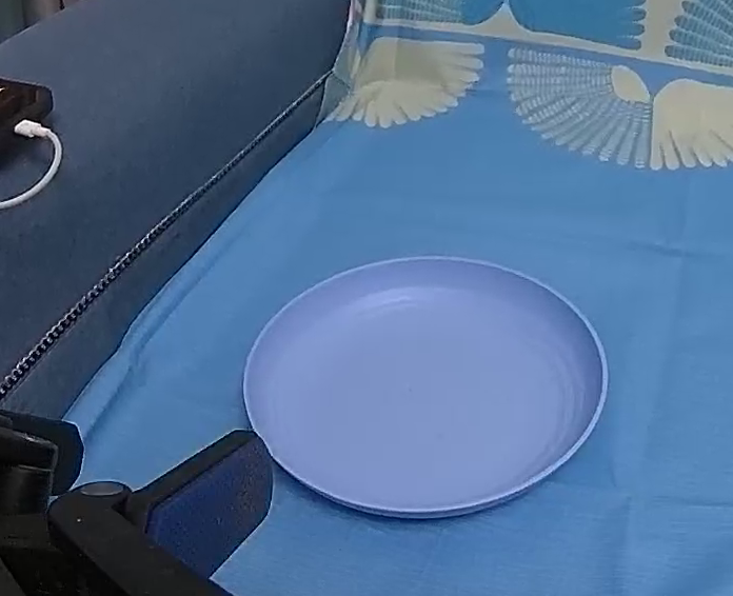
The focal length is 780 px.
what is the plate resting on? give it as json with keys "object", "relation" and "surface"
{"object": "plate", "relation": "on", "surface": "blue cloth"}

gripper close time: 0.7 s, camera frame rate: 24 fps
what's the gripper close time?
0.7 s

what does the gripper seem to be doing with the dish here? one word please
grasping

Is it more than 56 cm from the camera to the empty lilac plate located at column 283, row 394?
no

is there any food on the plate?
no, it's empty

